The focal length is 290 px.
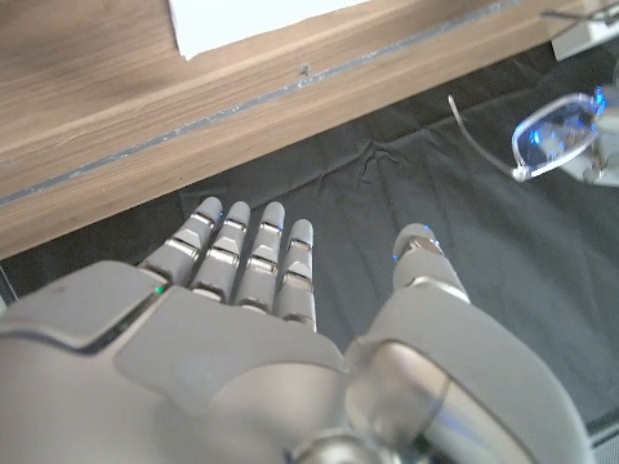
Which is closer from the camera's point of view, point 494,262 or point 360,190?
point 360,190

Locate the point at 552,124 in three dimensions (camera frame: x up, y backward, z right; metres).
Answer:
(0.085, -0.276, 0.205)

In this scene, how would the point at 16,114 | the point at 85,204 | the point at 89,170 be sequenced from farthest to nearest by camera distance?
the point at 85,204 → the point at 89,170 → the point at 16,114

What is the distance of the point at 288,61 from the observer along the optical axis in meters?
0.262

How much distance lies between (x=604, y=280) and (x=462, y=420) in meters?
0.968

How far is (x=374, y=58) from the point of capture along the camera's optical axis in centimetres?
35.1

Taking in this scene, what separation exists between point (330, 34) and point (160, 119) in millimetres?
165

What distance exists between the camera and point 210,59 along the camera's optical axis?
206mm

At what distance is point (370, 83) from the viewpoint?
1.428 feet

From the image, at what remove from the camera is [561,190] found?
727mm

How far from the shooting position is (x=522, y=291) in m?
0.717

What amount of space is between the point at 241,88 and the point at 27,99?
0.163 meters

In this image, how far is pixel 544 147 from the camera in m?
0.282

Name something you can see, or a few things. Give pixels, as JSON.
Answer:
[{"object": "glasses", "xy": [561, 123]}]

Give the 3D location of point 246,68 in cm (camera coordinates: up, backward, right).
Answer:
(12.7, -24.1, -5.4)

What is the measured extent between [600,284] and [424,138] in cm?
53.6

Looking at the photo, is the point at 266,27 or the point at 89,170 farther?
the point at 89,170

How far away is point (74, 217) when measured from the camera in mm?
414
